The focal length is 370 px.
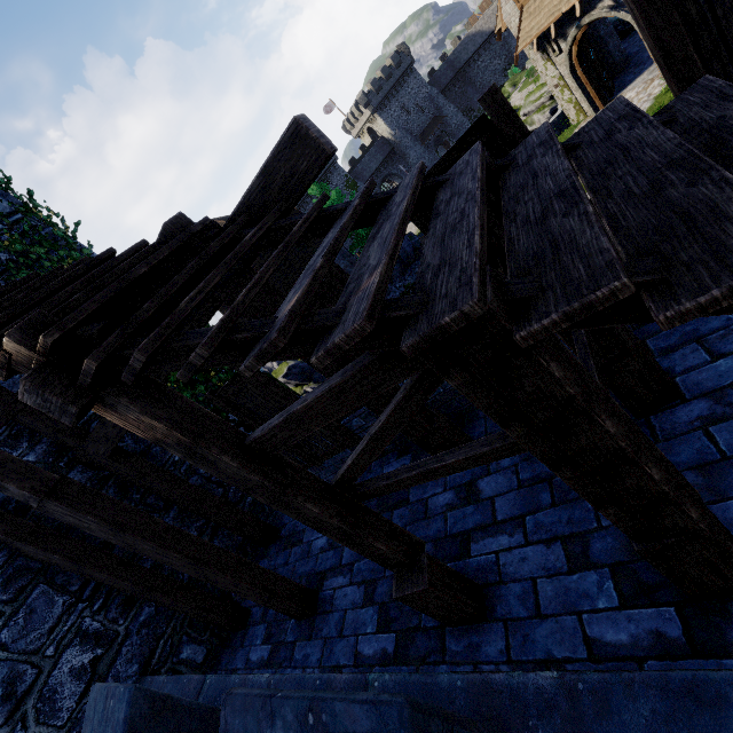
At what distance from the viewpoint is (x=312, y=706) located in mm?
1428

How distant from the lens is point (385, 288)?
1.47 m

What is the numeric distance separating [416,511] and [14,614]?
18.3 feet

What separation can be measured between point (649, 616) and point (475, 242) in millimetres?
2745

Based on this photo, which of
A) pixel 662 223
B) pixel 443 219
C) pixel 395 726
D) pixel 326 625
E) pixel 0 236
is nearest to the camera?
pixel 395 726

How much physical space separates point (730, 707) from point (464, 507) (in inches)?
110

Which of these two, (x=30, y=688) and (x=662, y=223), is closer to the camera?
(x=662, y=223)

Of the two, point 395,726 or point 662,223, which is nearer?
point 395,726

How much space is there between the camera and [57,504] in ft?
12.3

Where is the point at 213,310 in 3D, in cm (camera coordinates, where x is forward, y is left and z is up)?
(394, 164, 60)

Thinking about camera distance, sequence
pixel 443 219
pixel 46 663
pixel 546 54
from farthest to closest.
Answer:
pixel 546 54 → pixel 46 663 → pixel 443 219

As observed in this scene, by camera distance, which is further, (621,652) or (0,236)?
(0,236)

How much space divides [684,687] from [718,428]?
2.06 metres

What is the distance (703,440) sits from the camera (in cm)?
274

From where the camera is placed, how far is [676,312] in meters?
1.01

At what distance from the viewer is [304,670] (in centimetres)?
447

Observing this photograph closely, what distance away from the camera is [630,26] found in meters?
21.3

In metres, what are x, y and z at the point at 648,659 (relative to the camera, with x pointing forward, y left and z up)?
(2.29, -1.76, -1.82)

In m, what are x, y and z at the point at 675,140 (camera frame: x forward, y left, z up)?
(1.45, -1.22, 0.90)

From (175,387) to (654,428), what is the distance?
786 cm

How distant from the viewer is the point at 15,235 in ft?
22.2

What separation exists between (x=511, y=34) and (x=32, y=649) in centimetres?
7809

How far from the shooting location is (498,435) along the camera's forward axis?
2.13m
